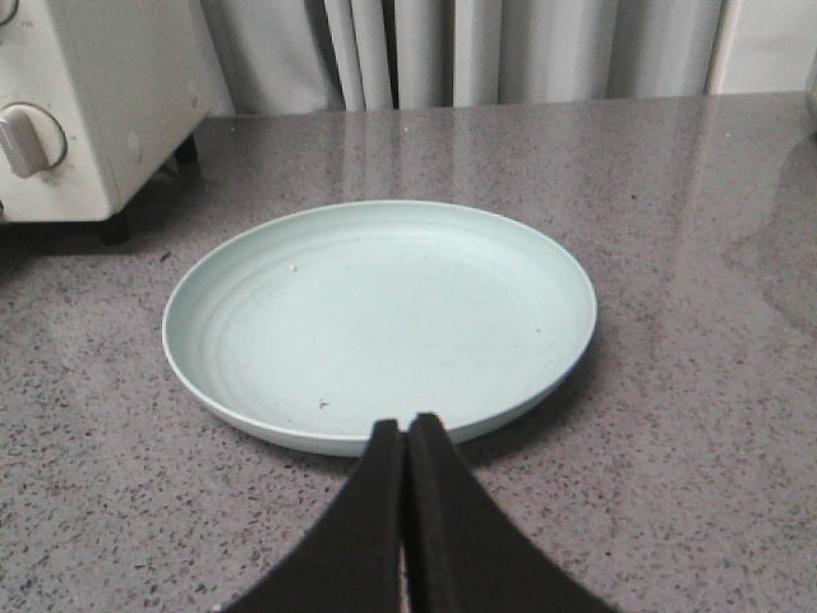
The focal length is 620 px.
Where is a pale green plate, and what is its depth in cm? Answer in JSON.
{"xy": [341, 318], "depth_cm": 31.9}
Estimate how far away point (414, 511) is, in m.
0.087
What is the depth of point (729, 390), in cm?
27.1
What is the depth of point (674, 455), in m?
0.241
